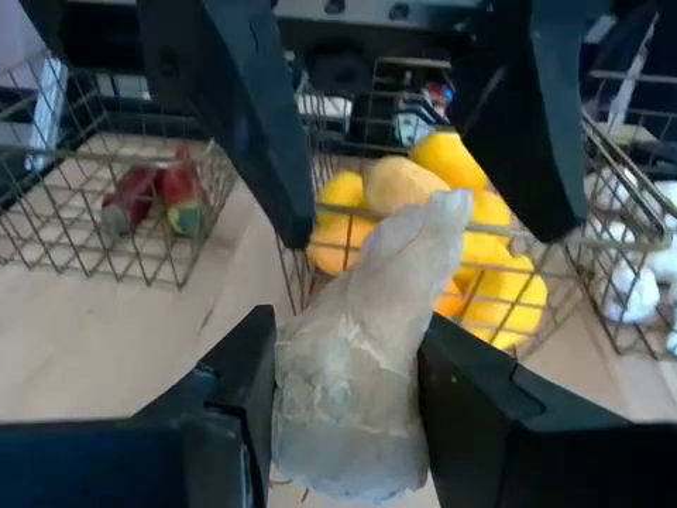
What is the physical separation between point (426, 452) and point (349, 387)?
20 mm

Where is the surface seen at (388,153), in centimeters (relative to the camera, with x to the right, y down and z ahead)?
(5.6, -11.6, 53.4)

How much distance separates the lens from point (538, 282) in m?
0.30

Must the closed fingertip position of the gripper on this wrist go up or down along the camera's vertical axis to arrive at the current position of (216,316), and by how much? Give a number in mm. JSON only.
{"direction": "down", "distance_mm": 28}

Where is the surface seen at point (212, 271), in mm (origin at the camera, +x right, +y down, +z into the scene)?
(-104, 14, 368)

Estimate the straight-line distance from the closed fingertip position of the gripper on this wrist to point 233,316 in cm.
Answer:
23.7

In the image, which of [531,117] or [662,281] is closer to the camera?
[531,117]

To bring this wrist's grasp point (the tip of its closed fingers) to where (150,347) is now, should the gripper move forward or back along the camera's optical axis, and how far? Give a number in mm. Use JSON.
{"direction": "forward", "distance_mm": 191}

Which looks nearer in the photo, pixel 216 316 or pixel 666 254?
pixel 216 316

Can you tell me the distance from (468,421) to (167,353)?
0.27 metres

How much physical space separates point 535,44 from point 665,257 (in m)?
0.32

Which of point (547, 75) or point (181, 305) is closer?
point (547, 75)

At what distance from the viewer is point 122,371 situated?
283mm

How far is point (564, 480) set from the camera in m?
0.05

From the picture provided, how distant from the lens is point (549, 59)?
11.9 centimetres

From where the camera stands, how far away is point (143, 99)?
0.58m

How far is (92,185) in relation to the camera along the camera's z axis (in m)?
0.45

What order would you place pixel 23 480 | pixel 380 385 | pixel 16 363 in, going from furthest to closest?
pixel 16 363, pixel 380 385, pixel 23 480

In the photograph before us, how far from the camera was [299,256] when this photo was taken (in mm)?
392

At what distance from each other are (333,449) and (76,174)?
0.49 meters

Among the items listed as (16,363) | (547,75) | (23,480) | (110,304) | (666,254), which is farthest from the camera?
(666,254)

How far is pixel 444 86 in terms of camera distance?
51.2 cm

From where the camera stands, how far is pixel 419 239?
99 millimetres

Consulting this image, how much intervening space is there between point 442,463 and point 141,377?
0.816 ft

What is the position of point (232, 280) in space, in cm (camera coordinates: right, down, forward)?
(-8.6, 2.1, 36.3)

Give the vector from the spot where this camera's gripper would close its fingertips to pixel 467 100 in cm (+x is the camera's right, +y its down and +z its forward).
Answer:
(4.1, -6.7, 4.0)
